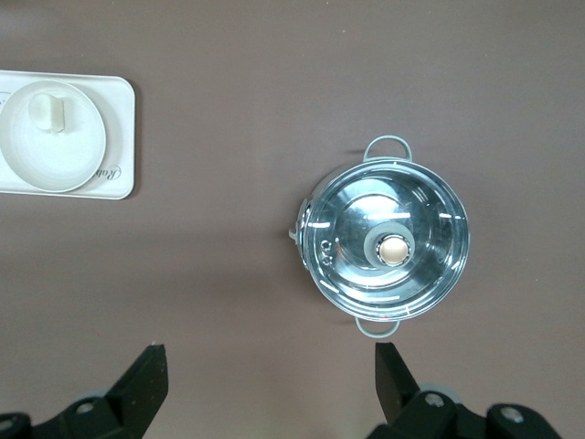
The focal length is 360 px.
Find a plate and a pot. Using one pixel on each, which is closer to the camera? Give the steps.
Plate: at (56, 162), depth ≈ 65.6 cm
Pot: at (380, 232), depth ≈ 48.4 cm
Comparison: 48.4 < 65.6
Closer to the camera: pot
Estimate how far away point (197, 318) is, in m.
0.682
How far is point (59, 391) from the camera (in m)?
0.711
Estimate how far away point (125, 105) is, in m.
0.638
